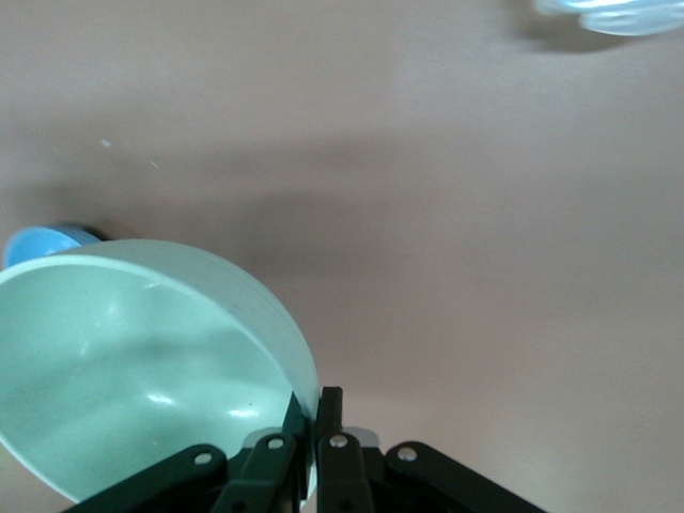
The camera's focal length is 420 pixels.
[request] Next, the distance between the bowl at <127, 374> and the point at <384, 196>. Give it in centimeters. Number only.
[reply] 27.6
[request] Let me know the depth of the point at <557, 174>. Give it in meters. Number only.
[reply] 0.365
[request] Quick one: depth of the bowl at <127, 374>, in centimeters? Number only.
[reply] 19.8
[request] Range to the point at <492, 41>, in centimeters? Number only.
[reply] 33.8
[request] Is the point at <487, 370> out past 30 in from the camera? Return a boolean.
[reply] False
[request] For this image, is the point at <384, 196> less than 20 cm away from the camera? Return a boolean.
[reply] False
